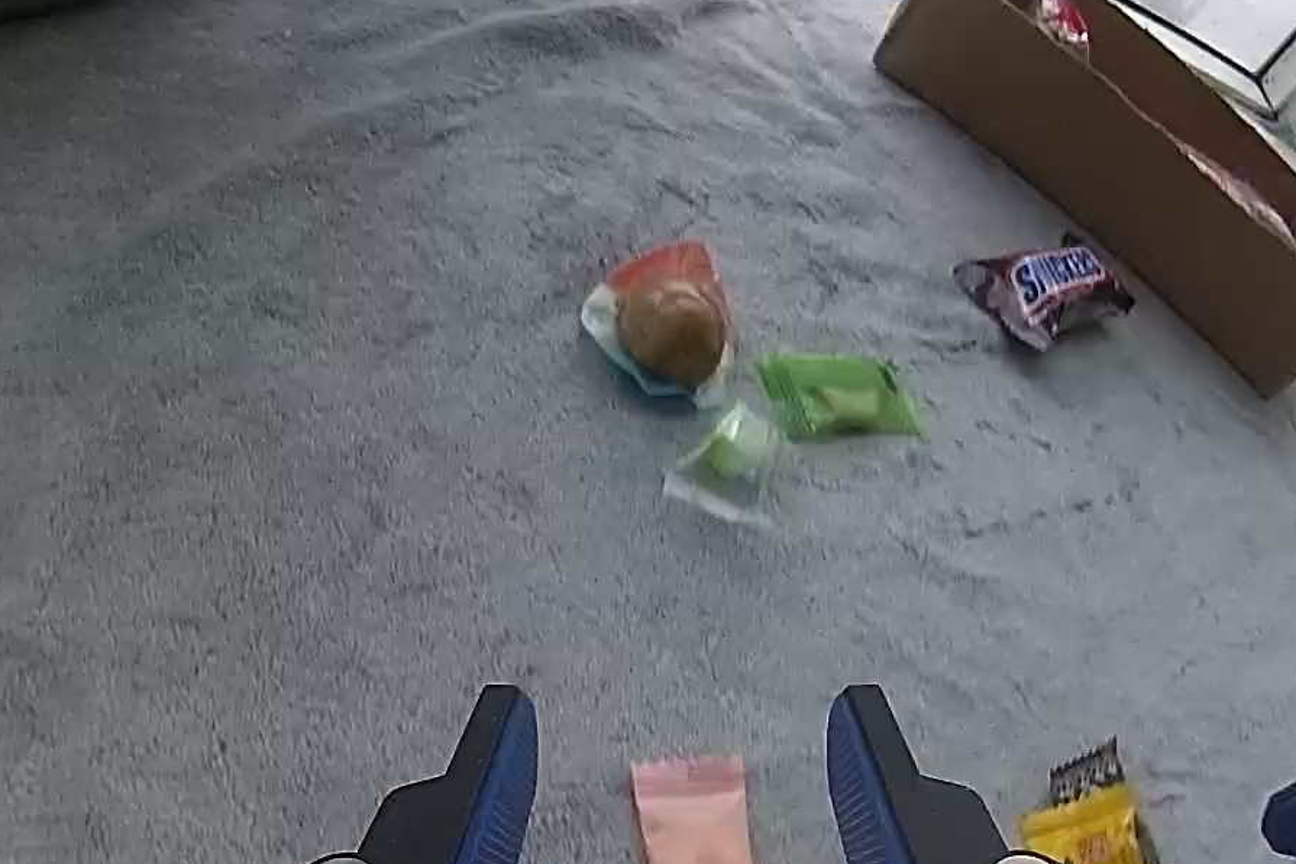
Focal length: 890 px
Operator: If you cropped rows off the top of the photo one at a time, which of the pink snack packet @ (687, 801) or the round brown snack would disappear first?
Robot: The round brown snack.
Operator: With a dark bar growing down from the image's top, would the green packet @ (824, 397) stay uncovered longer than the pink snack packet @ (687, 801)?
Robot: No.
